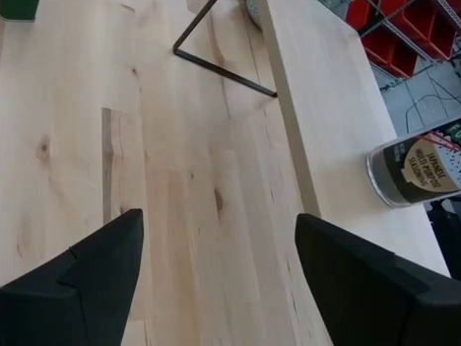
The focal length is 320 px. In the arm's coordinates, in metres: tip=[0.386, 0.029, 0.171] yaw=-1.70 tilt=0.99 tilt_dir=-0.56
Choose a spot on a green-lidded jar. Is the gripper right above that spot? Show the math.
Green-lidded jar: at (23, 9)
Going straight down, the gripper lands at: (74, 290)
Offset right in the image ≈ -0.095 m
Offset up in the image ≈ 0.230 m
Image right, in the arm's axes = (cos(yaw), sin(yaw)) = (cos(-1.70), sin(-1.70)) = (-0.129, -0.992)
Image up, in the arm's axes = (-sin(yaw), cos(yaw)) = (0.992, -0.129)
Move = offset right × image right + offset up × image up = -0.095 × (-0.129, -0.992) + 0.230 × (0.992, -0.129) = (0.240, 0.065) m
Target = tip + move = (0.386, 0.029) + (0.240, 0.065) = (0.626, 0.094) m
Distance to move = √(0.240² + 0.065²) = 0.249 m
Lined up (within 0.02 m)? 0.249 ≥ 0.02, so no
